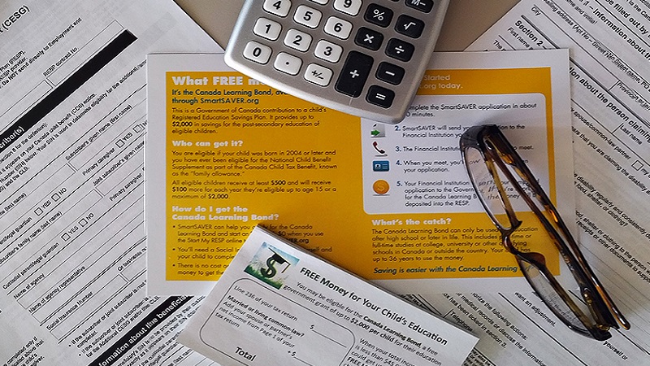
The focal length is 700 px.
the eyeglasses actual length: 5.1 inches
longest side of the yellow brochure: 8.9 inches
distance between the eyeglass temple arm at pixel (x=559, y=233) and the yellow brochure at pixel (x=343, y=170): 4.6 inches
the eyeglasses observed depth: 14.8 inches
